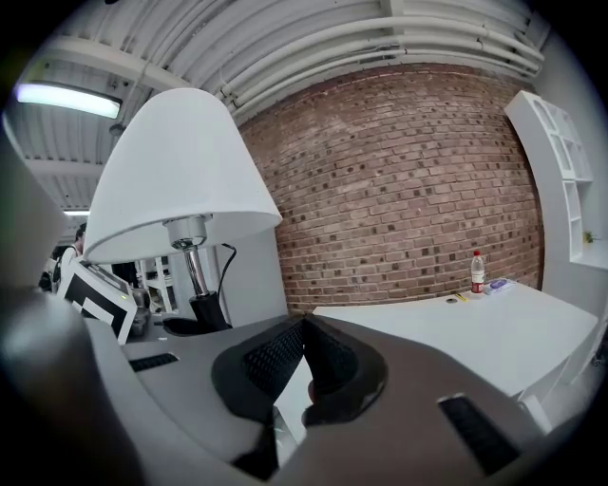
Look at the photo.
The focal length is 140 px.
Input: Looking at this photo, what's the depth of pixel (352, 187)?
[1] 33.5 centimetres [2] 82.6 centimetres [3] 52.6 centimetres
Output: 2
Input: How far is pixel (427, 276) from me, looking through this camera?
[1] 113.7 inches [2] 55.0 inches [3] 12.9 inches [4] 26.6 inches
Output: 4
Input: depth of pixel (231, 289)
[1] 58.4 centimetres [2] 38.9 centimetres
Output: 1
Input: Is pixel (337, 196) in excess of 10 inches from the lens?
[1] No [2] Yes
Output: 2
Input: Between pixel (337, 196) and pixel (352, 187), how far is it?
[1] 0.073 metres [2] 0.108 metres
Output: 2
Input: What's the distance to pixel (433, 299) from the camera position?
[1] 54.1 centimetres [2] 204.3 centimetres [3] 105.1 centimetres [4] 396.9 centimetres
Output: 1
